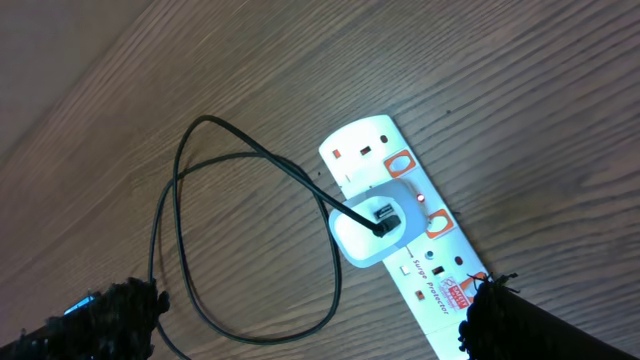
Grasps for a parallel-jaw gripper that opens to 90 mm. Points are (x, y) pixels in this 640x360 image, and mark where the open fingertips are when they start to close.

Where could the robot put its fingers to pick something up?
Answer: [[174, 145], [209, 161]]

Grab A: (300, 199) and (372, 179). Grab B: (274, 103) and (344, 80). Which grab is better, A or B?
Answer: A

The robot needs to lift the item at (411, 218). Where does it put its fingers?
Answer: [[323, 261], [407, 175]]

